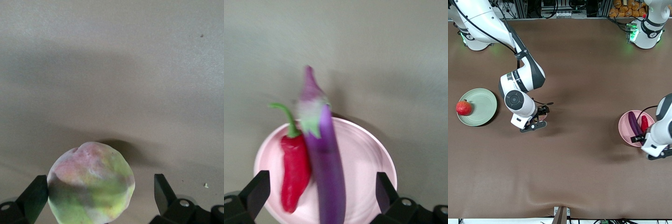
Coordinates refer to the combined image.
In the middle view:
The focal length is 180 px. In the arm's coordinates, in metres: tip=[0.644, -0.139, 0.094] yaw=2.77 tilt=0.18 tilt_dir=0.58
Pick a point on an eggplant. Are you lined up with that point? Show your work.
Eggplant: at (325, 168)
Spot straight below the gripper: (329, 159)
Error right in the picture: about -0.005 m
Error up in the picture: about -0.012 m
Picture right, in the arm's axes = (cos(yaw), sin(yaw)) = (cos(2.77), sin(2.77)) = (-0.932, 0.363)
Picture up, in the arm's axes = (-sin(yaw), cos(yaw)) = (-0.363, -0.932)
Move = error right * picture right + error up * picture up = -0.005 * (-0.932, 0.363) + (-0.012) * (-0.363, -0.932) = (0.009, 0.009) m
New position = tip + move = (0.644, -0.139) + (0.009, 0.009) = (0.653, -0.130) m
Distance to move = sqrt(0.009^2 + 0.009^2) = 0.013 m
Lined up (within 0.02 m)? 0.013 < 0.02, so yes
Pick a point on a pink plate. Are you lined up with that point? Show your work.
Pink plate: at (366, 158)
Spot straight below the gripper: (329, 159)
Error right in the picture: about 0.044 m
Error up in the picture: about -0.020 m
Picture right, in the arm's axes = (cos(yaw), sin(yaw)) = (cos(2.77), sin(2.77)) = (-0.932, 0.363)
Picture up, in the arm's axes = (-sin(yaw), cos(yaw)) = (-0.363, -0.932)
Move = error right * picture right + error up * picture up = 0.044 * (-0.932, 0.363) + (-0.020) * (-0.363, -0.932) = (-0.034, 0.035) m
New position = tip + move = (0.644, -0.139) + (-0.034, 0.035) = (0.610, -0.104) m
Distance to move = sqrt((-0.034)^2 + 0.035^2) = 0.049 m
Lined up (within 0.02 m)? 0.049 >= 0.02, so no
